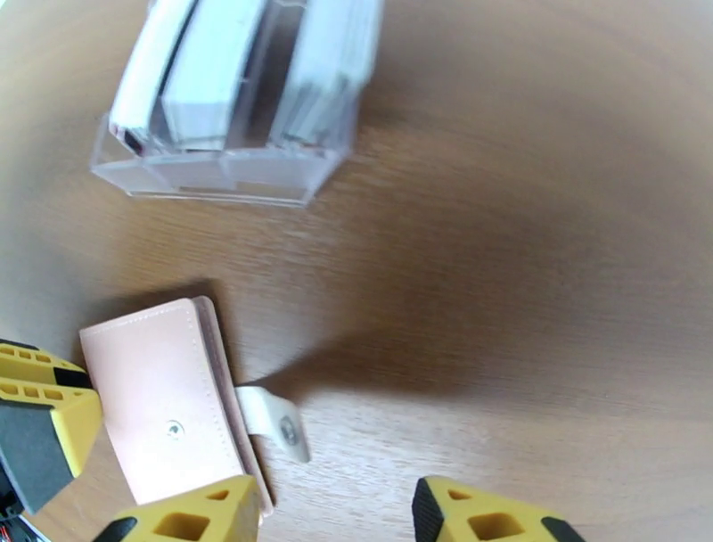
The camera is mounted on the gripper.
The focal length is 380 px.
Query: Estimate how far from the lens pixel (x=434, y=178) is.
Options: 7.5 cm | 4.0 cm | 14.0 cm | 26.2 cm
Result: 14.0 cm
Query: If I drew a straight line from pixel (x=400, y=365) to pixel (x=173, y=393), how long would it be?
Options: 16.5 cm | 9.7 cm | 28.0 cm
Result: 9.7 cm
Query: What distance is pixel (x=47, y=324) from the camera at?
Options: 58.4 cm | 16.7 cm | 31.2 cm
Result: 16.7 cm
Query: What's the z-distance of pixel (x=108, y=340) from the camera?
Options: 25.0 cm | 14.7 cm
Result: 14.7 cm
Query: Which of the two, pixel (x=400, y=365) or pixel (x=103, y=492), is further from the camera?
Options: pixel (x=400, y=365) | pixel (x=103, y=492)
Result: pixel (x=103, y=492)
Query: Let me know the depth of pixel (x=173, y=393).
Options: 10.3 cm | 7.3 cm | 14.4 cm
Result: 14.4 cm
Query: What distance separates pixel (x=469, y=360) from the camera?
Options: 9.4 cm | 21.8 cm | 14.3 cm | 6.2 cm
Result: 14.3 cm
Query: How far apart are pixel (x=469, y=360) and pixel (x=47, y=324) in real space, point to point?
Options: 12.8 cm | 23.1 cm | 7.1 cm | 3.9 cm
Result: 23.1 cm
